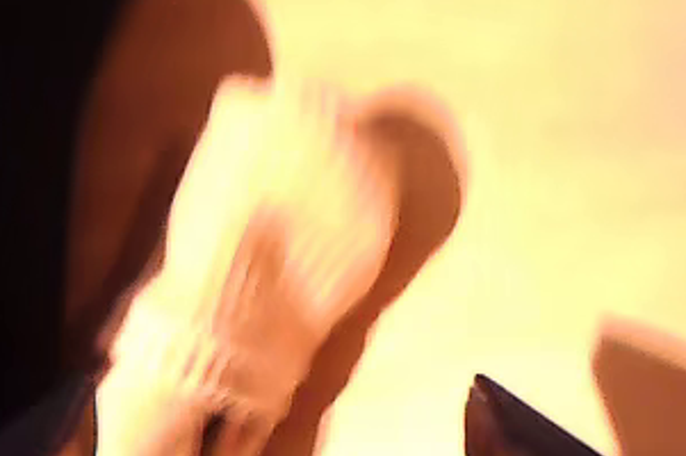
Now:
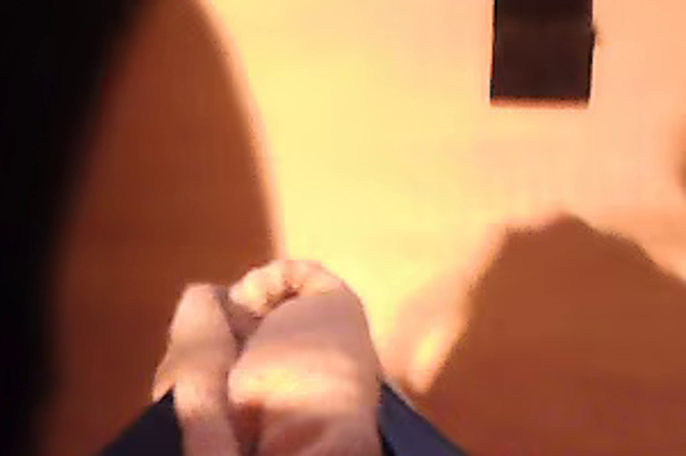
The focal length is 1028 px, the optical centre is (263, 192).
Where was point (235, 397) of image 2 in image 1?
moved
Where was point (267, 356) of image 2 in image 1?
moved
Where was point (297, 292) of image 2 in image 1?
moved
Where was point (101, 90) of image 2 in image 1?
out of view
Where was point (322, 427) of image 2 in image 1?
moved
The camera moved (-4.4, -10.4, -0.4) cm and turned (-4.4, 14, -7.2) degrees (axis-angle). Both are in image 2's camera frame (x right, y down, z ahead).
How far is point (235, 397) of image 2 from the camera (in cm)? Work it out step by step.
Match in image 1: it moved, so can't triangulate
Depth ≈ 11.5 cm
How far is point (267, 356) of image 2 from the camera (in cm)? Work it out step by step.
Match in image 1: it moved, so can't triangulate
Depth ≈ 11.6 cm
